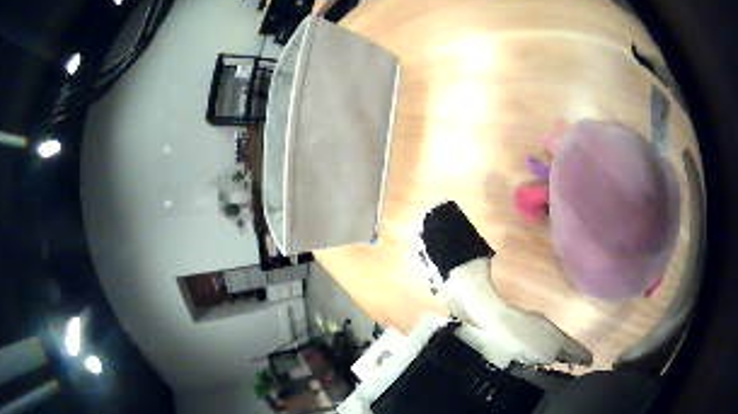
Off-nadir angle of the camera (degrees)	52
